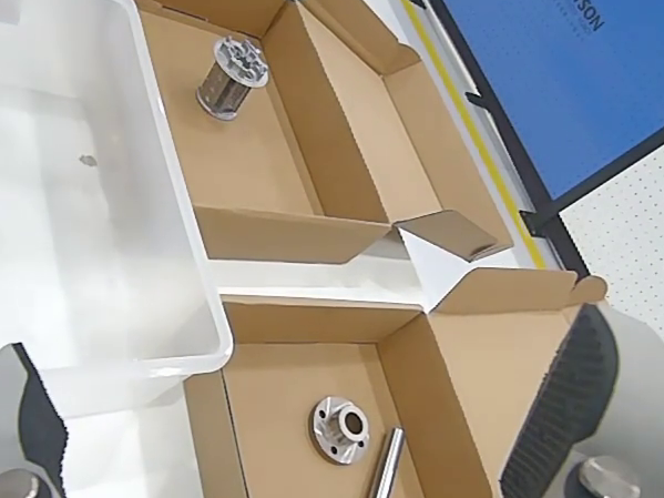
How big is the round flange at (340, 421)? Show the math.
Real size ≈ 5.0 cm
Opposite edges: (340, 397), (340, 463)
Size in the image = 463 - 397 = 66 px
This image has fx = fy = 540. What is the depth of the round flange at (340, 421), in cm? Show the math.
Depth = focal length × real size / size in the image = 540 × 5.0 / 66 = 40.9 cm
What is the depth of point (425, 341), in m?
0.45
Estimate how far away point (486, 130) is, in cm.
241.3
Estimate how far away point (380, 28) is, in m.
0.71
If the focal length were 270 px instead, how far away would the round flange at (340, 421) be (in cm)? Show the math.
Depth = focal length × real size / size in the image = 270 × 5.0 / 66 = 20.5 cm
